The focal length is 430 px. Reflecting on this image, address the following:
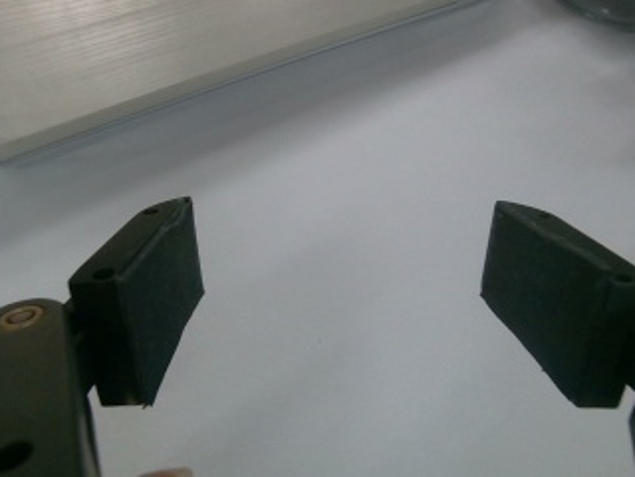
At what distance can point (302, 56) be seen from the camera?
10.93 inches

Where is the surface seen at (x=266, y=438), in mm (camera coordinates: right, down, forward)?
(-20, 78, 168)

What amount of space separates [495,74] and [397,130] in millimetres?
103

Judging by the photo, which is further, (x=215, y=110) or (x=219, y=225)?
(x=215, y=110)

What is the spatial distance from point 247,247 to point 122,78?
0.117m

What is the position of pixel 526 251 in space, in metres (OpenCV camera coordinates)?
(0.045, 0.003, 0.094)

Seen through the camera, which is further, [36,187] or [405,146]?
[405,146]

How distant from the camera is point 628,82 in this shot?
1.083 feet

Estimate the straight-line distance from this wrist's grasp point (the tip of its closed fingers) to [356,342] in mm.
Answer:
90

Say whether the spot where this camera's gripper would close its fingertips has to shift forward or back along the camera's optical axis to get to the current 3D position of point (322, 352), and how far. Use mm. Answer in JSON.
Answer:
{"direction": "forward", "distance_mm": 75}

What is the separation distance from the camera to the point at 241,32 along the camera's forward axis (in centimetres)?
26.4

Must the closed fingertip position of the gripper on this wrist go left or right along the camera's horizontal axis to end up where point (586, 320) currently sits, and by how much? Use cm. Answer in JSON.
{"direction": "right", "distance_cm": 4.0}

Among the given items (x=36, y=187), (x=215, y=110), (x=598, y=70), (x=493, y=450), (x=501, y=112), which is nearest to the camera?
(x=493, y=450)

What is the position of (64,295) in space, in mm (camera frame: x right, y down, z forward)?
(-109, 24, 183)

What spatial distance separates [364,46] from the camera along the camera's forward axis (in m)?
0.299

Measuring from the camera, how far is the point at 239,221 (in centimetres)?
21.5

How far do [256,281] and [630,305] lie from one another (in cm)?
15.2

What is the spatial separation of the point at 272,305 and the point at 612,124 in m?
0.274

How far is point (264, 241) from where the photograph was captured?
21.2 centimetres

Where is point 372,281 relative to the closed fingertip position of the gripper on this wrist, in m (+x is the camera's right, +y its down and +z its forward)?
(0.018, 0.013, 0.097)

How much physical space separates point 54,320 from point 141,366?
1.7 cm

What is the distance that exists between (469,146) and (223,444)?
216 mm

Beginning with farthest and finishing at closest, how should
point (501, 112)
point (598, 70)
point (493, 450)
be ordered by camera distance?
point (598, 70) > point (501, 112) > point (493, 450)

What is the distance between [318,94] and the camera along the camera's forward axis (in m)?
0.269

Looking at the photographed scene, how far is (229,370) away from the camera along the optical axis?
17.9cm

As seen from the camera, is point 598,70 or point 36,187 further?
point 598,70

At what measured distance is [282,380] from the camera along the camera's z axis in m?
0.180
